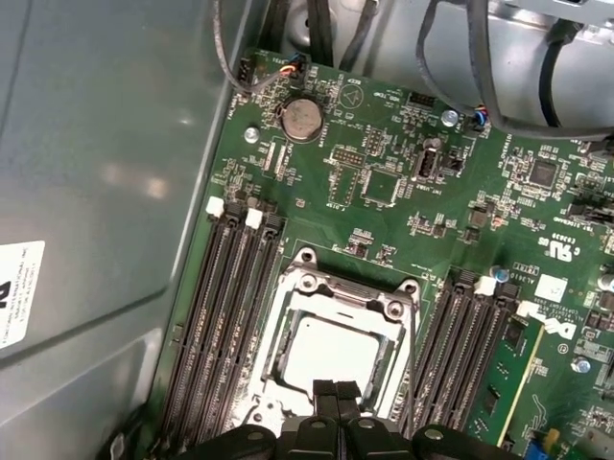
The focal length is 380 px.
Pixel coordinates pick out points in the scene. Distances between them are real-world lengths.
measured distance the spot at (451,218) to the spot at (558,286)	2.5 inches
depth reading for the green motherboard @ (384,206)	7.7 inches
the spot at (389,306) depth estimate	7.5 inches
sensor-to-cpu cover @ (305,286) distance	7.7 inches
